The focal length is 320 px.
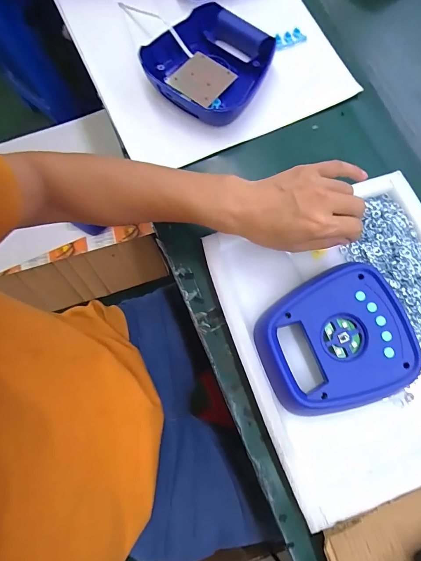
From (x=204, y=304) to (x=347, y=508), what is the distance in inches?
11.31

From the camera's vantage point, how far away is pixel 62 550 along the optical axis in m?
0.34

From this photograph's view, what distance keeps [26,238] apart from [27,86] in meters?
0.67

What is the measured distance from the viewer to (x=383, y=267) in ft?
1.24

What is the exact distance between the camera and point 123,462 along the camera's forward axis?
430 millimetres

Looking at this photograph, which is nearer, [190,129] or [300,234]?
[300,234]

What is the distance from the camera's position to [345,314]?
1.142ft

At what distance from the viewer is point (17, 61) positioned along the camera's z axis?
1203 millimetres

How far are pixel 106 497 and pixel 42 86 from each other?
1347 mm

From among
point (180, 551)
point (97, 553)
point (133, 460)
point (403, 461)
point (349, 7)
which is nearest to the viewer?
point (403, 461)

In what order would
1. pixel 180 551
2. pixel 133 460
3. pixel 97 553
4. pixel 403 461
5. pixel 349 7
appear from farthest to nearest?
pixel 349 7 → pixel 180 551 → pixel 133 460 → pixel 97 553 → pixel 403 461

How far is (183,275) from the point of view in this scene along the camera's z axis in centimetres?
44.8

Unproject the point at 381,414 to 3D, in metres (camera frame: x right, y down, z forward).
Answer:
(0.210, 0.162, 0.349)

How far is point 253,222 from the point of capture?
339mm

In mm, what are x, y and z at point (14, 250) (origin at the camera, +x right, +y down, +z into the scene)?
(-517, -83, 994)

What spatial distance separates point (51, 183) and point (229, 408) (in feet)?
1.10

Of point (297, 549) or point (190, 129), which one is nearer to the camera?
point (297, 549)

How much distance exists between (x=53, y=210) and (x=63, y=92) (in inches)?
43.35

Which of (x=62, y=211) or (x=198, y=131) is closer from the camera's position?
(x=62, y=211)

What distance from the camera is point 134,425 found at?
0.46m

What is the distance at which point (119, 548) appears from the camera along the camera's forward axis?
0.38 metres

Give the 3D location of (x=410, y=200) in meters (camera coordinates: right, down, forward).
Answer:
(0.276, -0.109, 0.388)

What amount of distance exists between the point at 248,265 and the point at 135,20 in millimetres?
453
